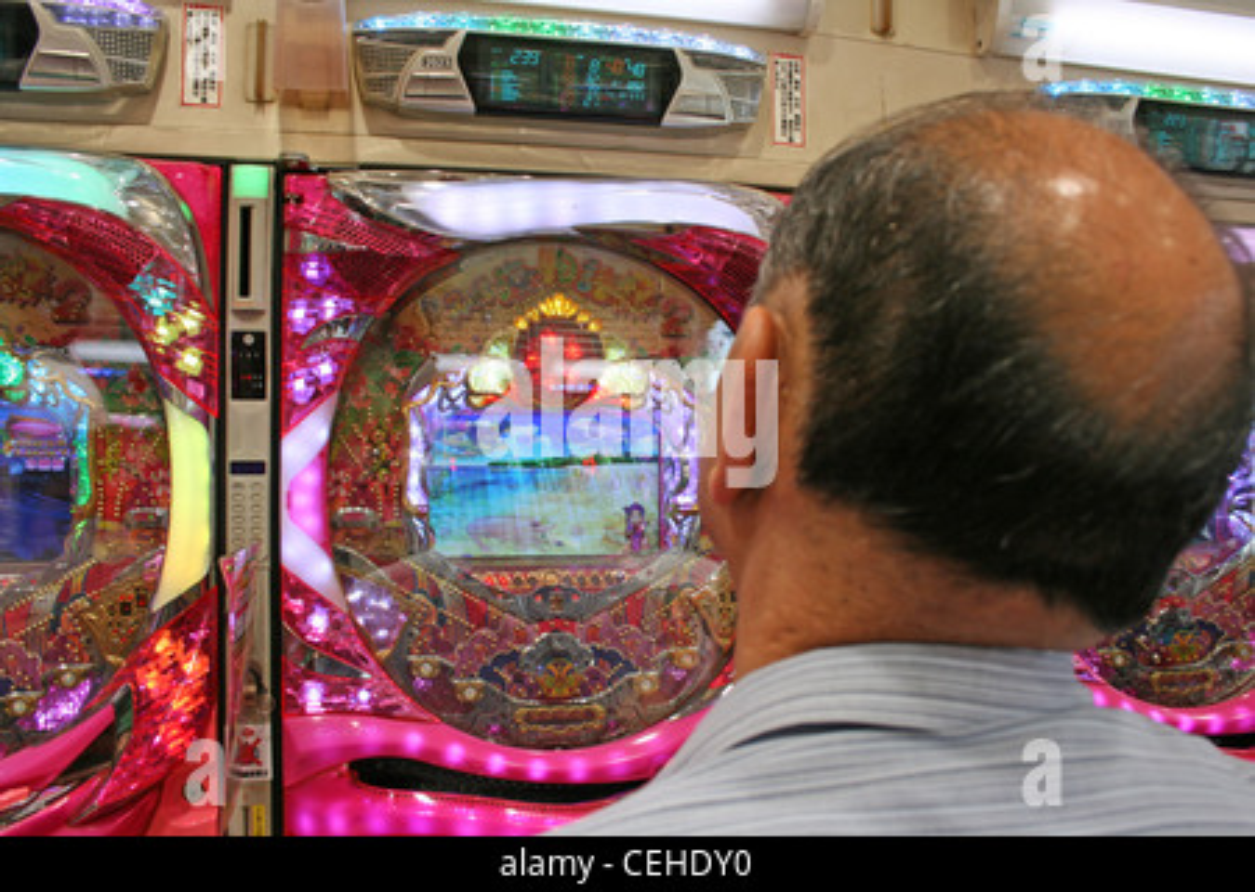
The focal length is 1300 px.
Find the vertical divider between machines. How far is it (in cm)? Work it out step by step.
Location: (252, 475)
Opposite edges: (246, 163), (252, 832)
Apparent span = sqrt((252 - 246)^2 + (832 - 163)^2) = 669 px
True span ≈ 59.3 cm
Depth = focal length * true span / apparent span = 1300 * 59.3 / 669 = 115.2 cm
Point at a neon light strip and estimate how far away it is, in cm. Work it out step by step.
Location: (561, 207)
Opposite edges: (391, 207), (754, 216)
Apparent span = sqrt((754 - 391)^2 + (216 - 207)^2) = 363 px
True span ≈ 33.0 cm
Depth = focal length * true span / apparent span = 1300 * 33.0 / 363 = 118.2 cm
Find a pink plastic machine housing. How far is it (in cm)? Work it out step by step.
Location: (500, 489)
Opposite edges: (450, 829), (539, 182)
Apparent span = sqrt((539 - 450)^2 + (829 - 182)^2) = 653 px
True span ≈ 59.3 cm
Depth = focal length * true span / apparent span = 1300 * 59.3 / 653 = 118.1 cm
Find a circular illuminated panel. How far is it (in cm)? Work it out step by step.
Location: (536, 497)
Opposite edges: (520, 241), (548, 742)
Apparent span = sqrt((548 - 520)^2 + (742 - 241)^2) = 502 px
True span ≈ 46.0 cm
Depth = focal length * true span / apparent span = 1300 * 46.0 / 502 = 119.1 cm
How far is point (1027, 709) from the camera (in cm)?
58.7
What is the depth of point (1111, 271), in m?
0.563
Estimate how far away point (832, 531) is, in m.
0.606
